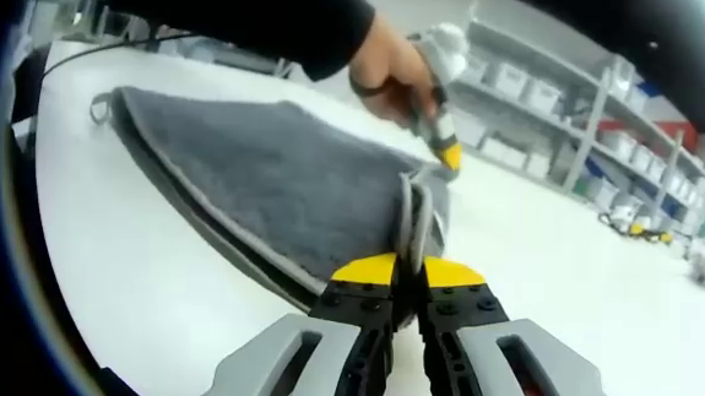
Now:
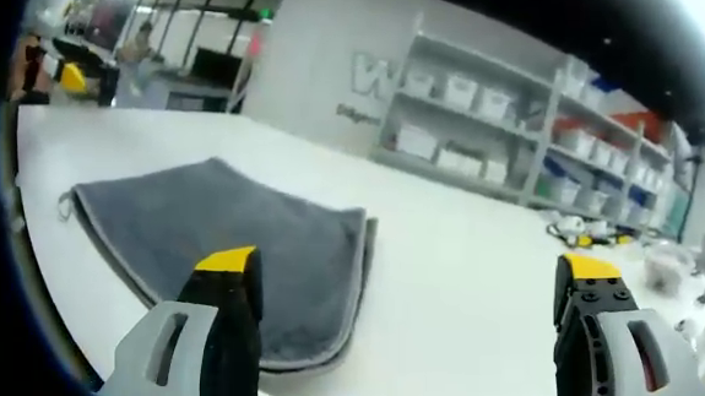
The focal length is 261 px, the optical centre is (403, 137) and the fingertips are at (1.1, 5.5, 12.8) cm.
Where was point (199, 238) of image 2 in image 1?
[273, 165]
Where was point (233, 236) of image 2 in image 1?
[312, 168]
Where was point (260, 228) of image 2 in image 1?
[339, 164]
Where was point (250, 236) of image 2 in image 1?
[329, 169]
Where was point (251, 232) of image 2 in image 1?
[330, 166]
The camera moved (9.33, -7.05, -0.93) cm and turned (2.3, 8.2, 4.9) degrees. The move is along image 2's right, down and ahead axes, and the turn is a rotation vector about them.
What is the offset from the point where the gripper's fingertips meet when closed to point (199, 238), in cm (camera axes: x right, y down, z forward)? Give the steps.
Match in image 1: (273, 165)
Lens distortion: too large to triangulate
Estimated depth ≈ 20.7 cm
Right of the camera ≈ -22.7 cm
Down from the camera ≈ 11.2 cm
Offset = (right, down, depth) − fingertips = (-22.7, 11.2, 20.7) − (1.1, 5.5, 12.8) = (-23.8, 5.7, 7.9) cm
Would closing now pinch that exact spot? no
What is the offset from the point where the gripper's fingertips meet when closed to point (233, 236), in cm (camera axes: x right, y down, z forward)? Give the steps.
Match in image 1: (312, 168)
Lens distortion: too large to triangulate
Estimated depth ≈ 24.7 cm
Right of the camera ≈ -20.3 cm
Down from the camera ≈ 11.8 cm
Offset = (right, down, depth) − fingertips = (-20.3, 11.8, 24.7) − (1.1, 5.5, 12.8) = (-21.4, 6.3, 11.9) cm
Would closing now pinch that exact spot? no
